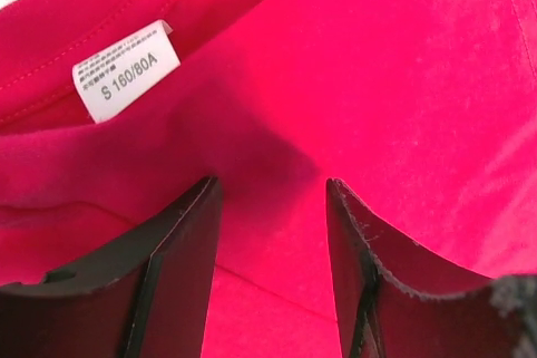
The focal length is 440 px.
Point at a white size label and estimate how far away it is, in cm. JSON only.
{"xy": [121, 73], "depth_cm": 9.8}
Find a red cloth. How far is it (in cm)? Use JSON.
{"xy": [446, 63], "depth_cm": 16.0}
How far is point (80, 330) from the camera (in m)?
0.050
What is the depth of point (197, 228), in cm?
11.0
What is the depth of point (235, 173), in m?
0.145
